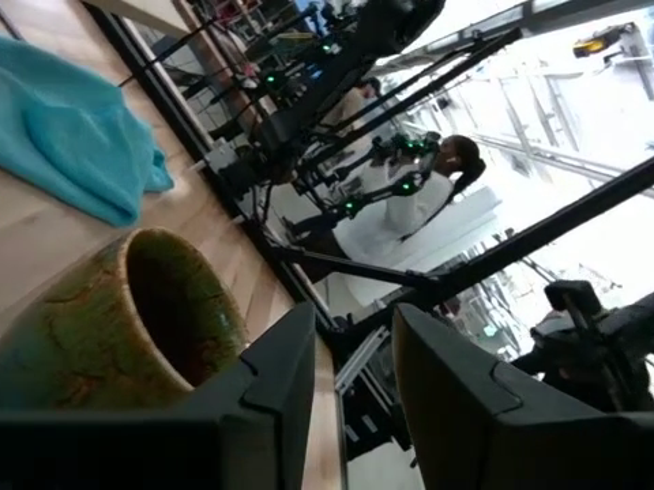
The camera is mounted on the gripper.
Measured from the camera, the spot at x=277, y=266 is 82.5 cm away.
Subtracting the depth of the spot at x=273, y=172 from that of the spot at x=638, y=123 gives 281.2 cm.
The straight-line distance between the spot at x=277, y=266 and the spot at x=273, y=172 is 17.3 cm.
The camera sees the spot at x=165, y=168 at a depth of 57.4 cm.
